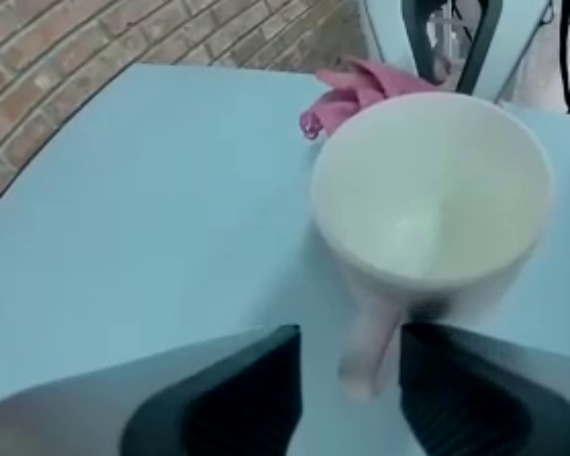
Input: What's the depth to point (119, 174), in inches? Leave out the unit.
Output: 13.1
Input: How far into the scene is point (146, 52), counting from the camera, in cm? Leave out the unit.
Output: 55.3
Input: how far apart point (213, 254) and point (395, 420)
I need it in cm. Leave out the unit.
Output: 15.7
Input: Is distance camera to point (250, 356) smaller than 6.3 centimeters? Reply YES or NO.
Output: NO.
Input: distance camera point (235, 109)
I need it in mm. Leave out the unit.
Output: 317
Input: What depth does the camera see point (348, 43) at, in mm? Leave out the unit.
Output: 1055
